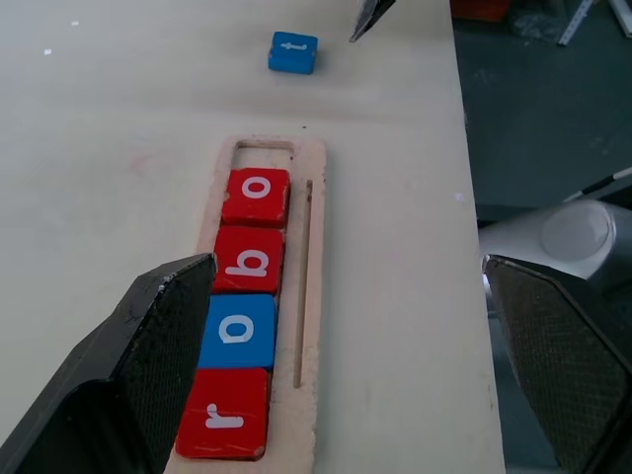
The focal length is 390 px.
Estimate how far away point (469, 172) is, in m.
0.214
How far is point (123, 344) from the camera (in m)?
0.061
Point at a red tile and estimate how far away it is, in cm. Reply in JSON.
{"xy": [255, 202], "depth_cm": 19.1}
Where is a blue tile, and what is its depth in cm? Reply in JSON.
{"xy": [240, 331], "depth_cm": 15.9}
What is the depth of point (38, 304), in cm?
17.2
